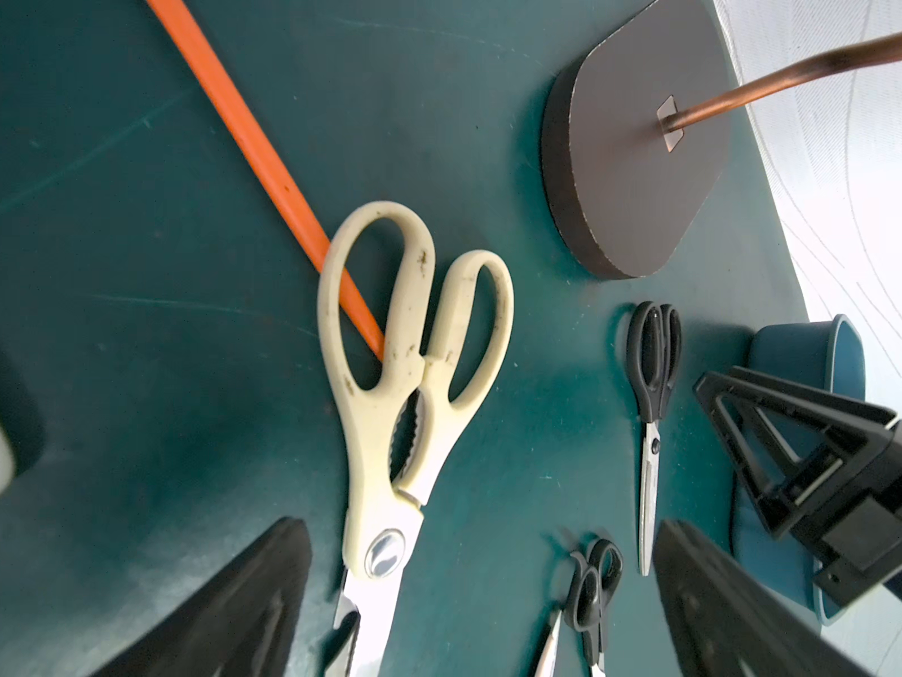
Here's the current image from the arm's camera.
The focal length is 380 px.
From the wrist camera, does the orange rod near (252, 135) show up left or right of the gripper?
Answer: Left for the orange rod near (252, 135).
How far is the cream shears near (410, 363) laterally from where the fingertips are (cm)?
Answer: From here, 2.5 cm to the left.
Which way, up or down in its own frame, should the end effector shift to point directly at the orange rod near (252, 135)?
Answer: Go up.
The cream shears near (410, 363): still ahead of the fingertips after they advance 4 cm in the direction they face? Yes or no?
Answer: yes
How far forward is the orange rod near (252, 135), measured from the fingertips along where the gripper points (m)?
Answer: 0.058 m along the approach axis.
